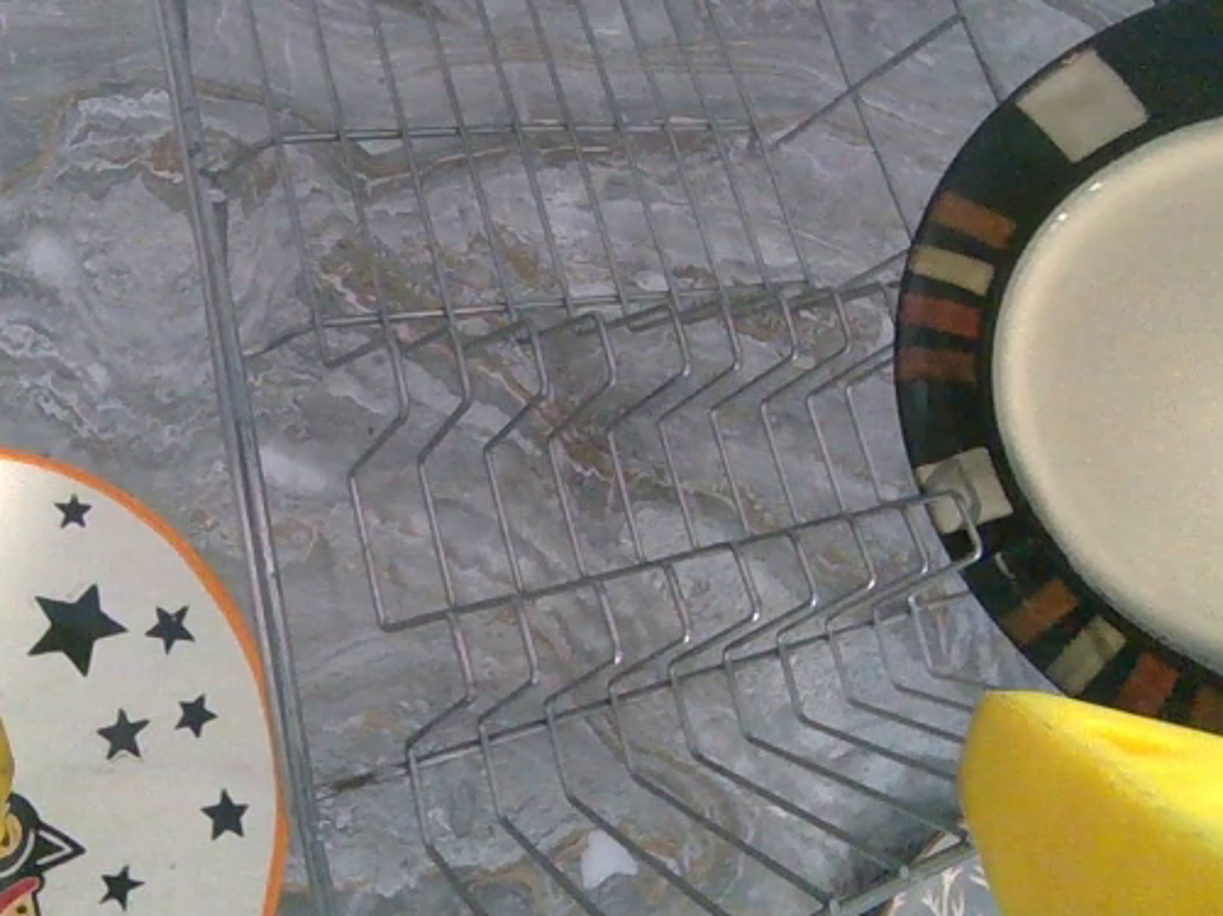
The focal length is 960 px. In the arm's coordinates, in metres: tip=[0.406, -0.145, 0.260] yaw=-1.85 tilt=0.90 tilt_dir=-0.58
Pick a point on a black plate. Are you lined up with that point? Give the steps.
Black plate: pixel (1150, 79)
Spot straight below the gripper: (220, 775)
Gap right in the image: about 0.214 m
Gap up in the image: about 0.178 m
Image right, in the arm's axes = (cos(yaw), sin(yaw)) = (cos(-1.85), sin(-1.85)) = (-0.276, -0.961)
Image up, in the arm's axes = (-sin(yaw), cos(yaw)) = (0.961, -0.276)
Move = gap right * image right + gap up * image up = 0.214 * (-0.276, -0.961) + 0.178 * (0.961, -0.276) = (0.112, -0.255) m
New position = tip + move = (0.406, -0.145) + (0.112, -0.255) = (0.518, -0.400) m
Length of the move = sqrt(0.112^2 + (-0.255)^2) = 0.279 m
Lined up (within 0.02 m)? 0.279 >= 0.02, so no
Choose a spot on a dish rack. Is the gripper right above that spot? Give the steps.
Dish rack: pixel (582, 289)
Spot straight below the gripper: (220, 775)
Gap right in the image: about 0.135 m
Gap up in the image: about 0.197 m
Image right, in the arm's axes = (cos(yaw), sin(yaw)) = (cos(-1.85), sin(-1.85)) = (-0.276, -0.961)
Image up, in the arm's axes = (-sin(yaw), cos(yaw)) = (0.961, -0.276)
Move = gap right * image right + gap up * image up = 0.135 * (-0.276, -0.961) + 0.197 * (0.961, -0.276) = (0.152, -0.184) m
New position = tip + move = (0.406, -0.145) + (0.152, -0.184) = (0.558, -0.329) m
Length of the move = sqrt(0.152^2 + (-0.184)^2) = 0.239 m
Lined up (within 0.02 m)? 0.239 >= 0.02, so no
